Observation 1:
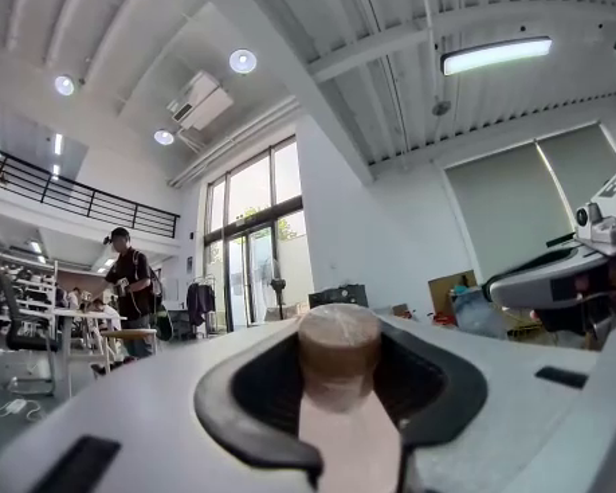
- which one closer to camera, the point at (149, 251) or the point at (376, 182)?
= point at (376, 182)
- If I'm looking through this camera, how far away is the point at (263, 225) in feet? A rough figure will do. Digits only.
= 15
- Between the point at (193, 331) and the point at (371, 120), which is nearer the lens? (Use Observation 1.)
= point at (371, 120)
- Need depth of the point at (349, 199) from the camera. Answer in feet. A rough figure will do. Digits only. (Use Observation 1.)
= 11
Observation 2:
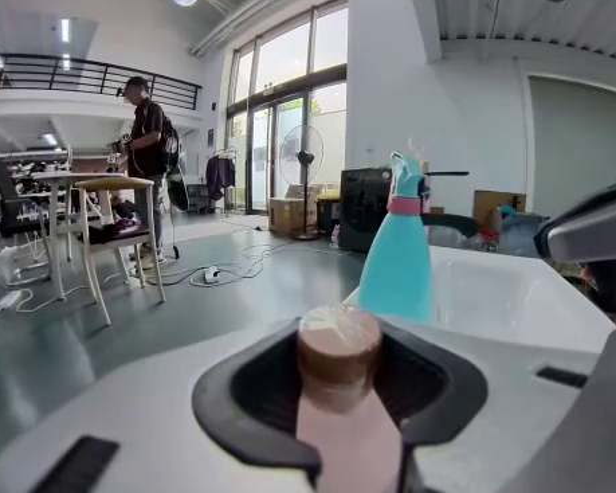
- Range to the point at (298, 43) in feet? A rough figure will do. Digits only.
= 10
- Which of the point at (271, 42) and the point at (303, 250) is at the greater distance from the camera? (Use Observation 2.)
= point at (271, 42)
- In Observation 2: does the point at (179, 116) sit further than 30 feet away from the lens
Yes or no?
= no
